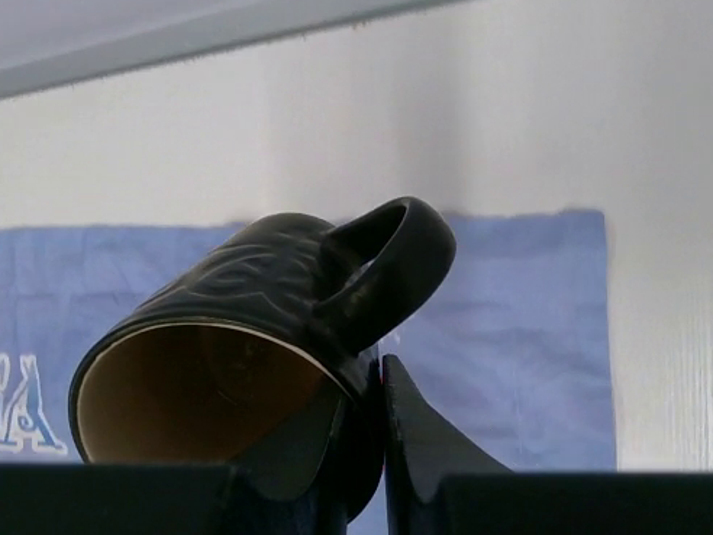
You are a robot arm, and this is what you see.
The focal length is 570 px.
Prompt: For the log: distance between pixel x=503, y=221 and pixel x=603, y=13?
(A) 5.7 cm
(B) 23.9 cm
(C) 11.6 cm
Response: C

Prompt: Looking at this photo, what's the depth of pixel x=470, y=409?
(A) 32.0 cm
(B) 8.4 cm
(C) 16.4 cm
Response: A

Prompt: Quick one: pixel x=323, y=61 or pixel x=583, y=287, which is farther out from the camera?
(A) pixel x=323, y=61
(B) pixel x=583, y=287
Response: A

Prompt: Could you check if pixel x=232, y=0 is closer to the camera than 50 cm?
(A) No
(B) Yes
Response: B

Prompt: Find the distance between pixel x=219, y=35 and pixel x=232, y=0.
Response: 2.4 cm.

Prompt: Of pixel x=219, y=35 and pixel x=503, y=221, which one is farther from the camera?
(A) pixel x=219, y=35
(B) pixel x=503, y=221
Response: A

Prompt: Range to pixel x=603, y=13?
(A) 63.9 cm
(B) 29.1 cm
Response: B

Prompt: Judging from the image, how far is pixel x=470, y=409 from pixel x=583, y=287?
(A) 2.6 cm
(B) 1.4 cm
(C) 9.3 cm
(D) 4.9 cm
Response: C

